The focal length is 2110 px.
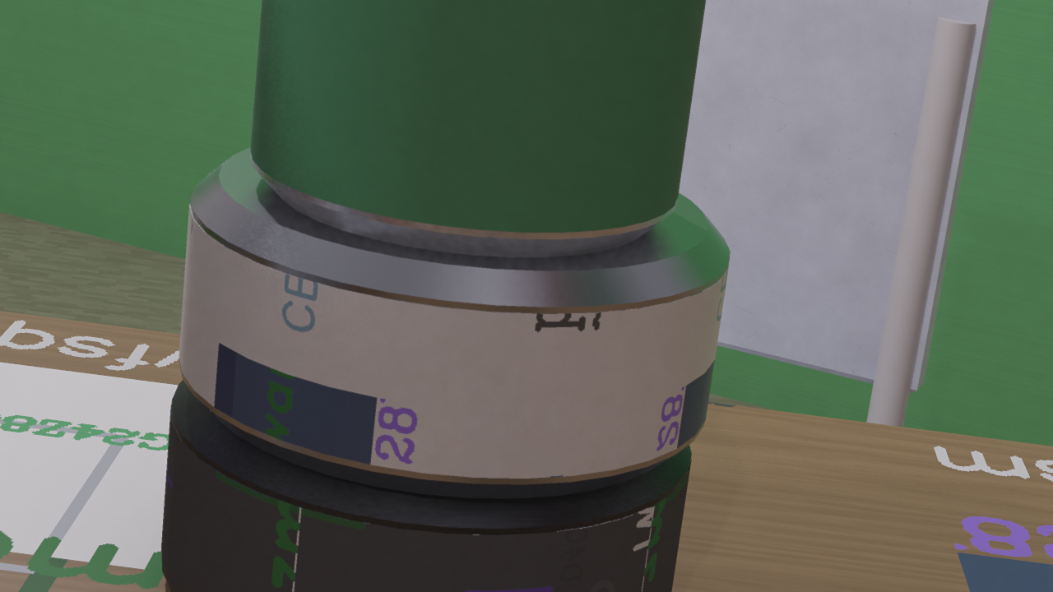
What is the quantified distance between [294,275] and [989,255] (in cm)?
270.9

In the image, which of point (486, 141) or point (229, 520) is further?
point (229, 520)

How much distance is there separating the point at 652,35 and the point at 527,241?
1.33 inches

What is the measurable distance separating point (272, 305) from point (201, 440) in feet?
0.107

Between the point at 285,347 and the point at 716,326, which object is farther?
the point at 716,326

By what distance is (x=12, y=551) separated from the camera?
351mm

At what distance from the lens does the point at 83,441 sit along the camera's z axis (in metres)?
0.399

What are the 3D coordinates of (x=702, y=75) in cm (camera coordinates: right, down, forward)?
(13.5, -17.0, 162.7)

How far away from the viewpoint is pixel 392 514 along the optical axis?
1.003 ft

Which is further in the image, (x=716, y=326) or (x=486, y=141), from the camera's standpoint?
(x=716, y=326)

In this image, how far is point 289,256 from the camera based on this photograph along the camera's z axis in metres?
0.300

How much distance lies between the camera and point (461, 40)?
0.287 metres

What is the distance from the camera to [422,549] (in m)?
0.306

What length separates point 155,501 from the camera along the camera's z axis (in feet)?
1.236

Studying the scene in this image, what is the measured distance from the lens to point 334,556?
0.309m

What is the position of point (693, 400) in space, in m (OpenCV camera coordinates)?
(0.026, 0.016, 0.322)

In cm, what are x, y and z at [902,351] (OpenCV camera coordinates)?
(28.6, 4.2, 160.2)

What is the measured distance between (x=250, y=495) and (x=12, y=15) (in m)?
3.318

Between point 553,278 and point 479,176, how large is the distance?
0.018 m

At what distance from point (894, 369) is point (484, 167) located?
1.348 metres

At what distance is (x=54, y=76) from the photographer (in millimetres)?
3488
